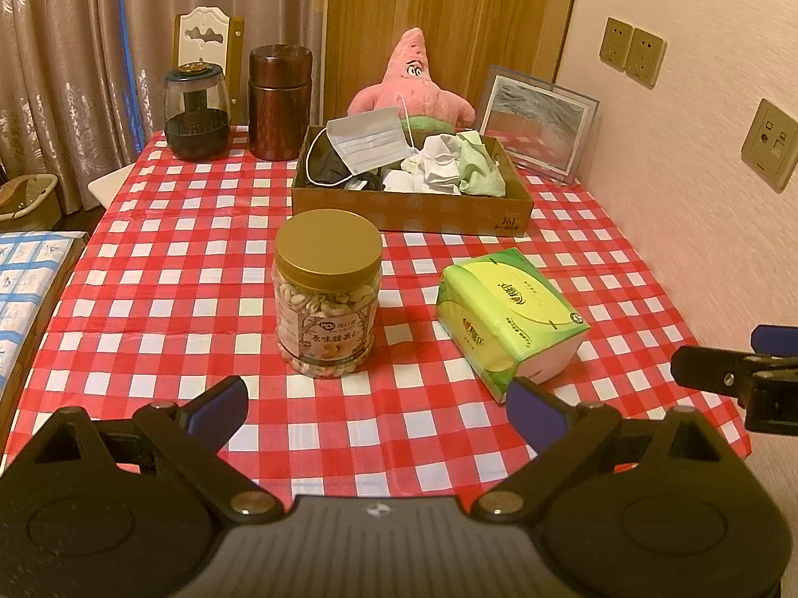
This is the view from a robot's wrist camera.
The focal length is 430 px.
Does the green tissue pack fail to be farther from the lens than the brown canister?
Yes
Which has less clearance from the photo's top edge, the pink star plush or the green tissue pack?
The pink star plush
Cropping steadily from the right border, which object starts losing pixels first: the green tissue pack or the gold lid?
The green tissue pack
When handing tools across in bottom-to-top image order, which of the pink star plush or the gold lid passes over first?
The gold lid
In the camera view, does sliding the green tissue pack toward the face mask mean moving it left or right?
Left
